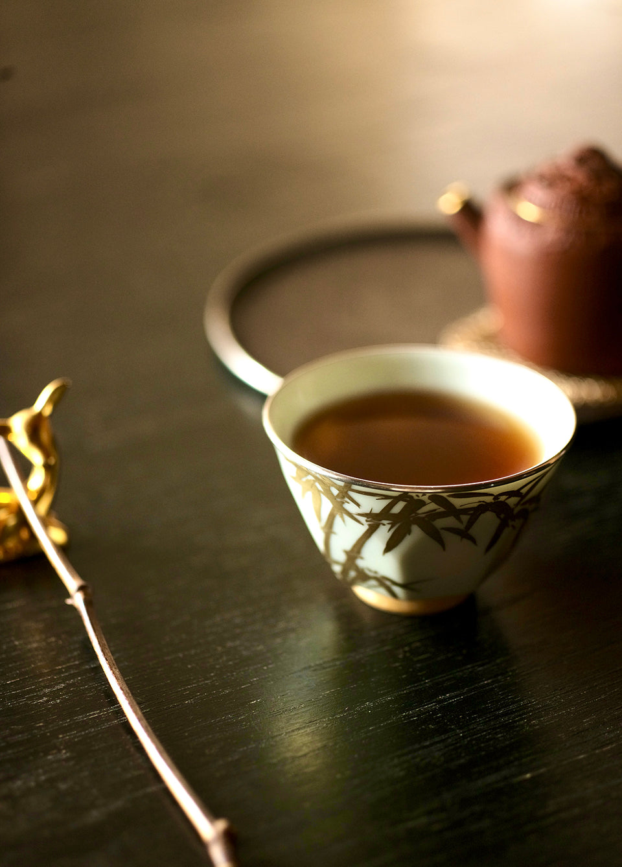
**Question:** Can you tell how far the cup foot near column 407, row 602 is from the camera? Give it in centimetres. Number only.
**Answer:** 33.2

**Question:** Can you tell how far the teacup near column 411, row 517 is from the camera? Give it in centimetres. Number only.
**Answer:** 30.7

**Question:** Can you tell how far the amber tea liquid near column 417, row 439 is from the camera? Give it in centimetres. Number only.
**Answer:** 34.5

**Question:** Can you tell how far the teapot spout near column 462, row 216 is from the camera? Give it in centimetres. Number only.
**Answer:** 42.6

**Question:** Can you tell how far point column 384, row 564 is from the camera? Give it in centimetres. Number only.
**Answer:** 31.9

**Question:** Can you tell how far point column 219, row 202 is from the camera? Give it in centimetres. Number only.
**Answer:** 58.1

